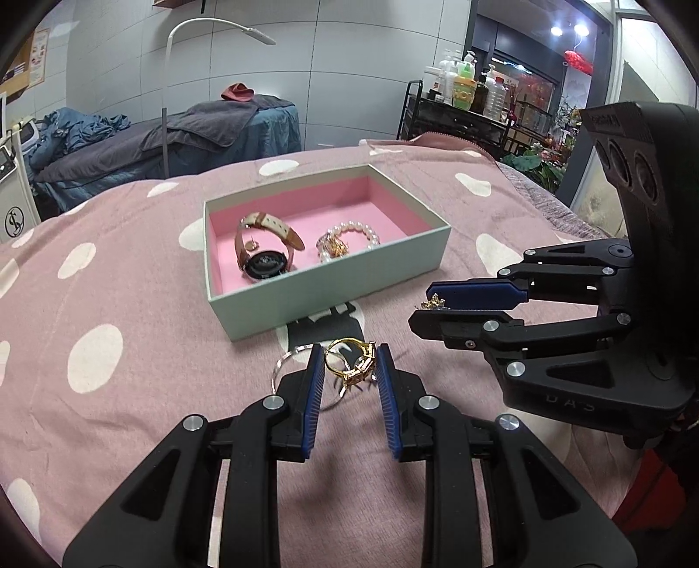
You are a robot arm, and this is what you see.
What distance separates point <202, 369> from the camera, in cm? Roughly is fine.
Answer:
16cm
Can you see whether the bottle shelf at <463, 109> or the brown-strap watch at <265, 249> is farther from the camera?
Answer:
The bottle shelf
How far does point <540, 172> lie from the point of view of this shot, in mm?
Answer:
1804mm
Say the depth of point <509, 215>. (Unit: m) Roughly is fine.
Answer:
0.33m
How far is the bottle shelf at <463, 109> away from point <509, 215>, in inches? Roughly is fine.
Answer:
25in
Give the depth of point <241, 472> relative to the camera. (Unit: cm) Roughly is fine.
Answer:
5cm
